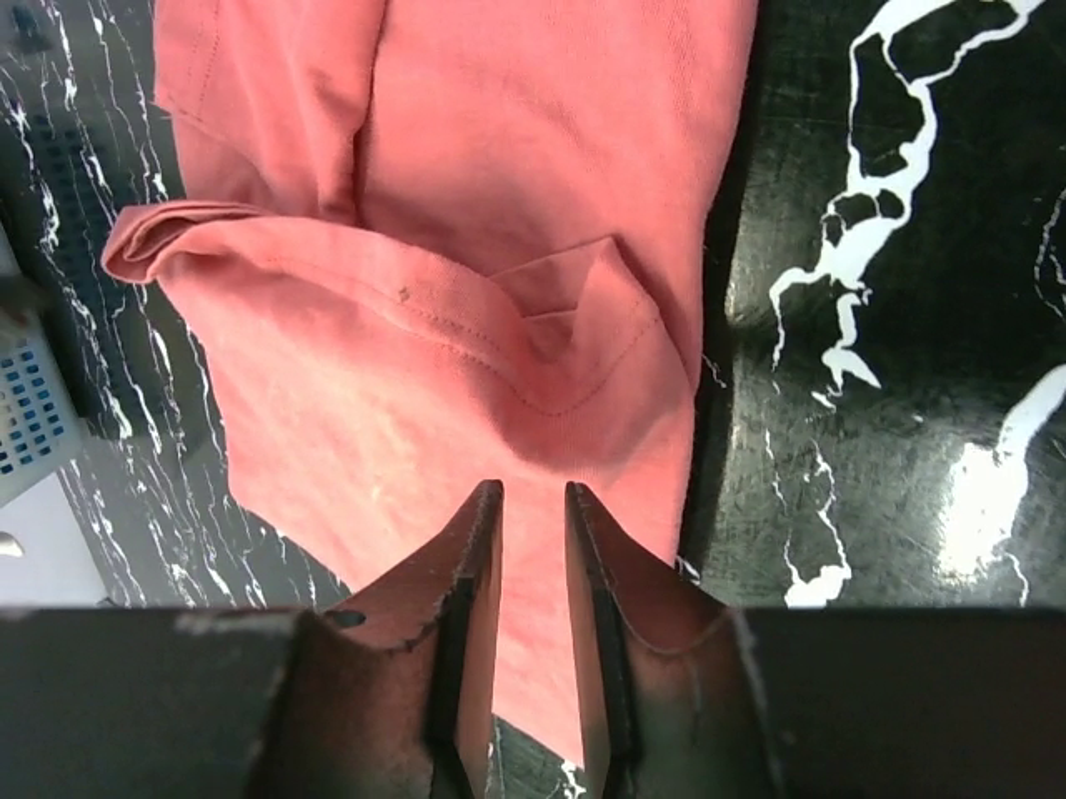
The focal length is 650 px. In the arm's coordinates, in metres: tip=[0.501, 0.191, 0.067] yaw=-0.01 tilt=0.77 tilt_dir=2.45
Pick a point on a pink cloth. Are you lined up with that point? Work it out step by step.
Pink cloth: pixel (427, 258)
Going straight down, the gripper lands at: (604, 441)
Gap right in the image ≈ -0.044 m
Gap up in the image ≈ 0.046 m
Image right, in the arm's axes = (cos(yaw), sin(yaw)) = (cos(-0.01), sin(-0.01)) = (1.000, -0.010)
Image up, in the arm's axes = (-sin(yaw), cos(yaw)) = (0.010, 1.000)
Move = gap right × image right + gap up × image up = -0.044 × (1.000, -0.010) + 0.046 × (0.010, 1.000) = (-0.044, 0.046) m
Target = tip + move = (0.501, 0.191) + (-0.044, 0.046) = (0.457, 0.237) m
Length of the move = √((-0.044)² + 0.046²) = 0.064 m
Lined up (within 0.02 m)? 0.064 ≥ 0.02, so no
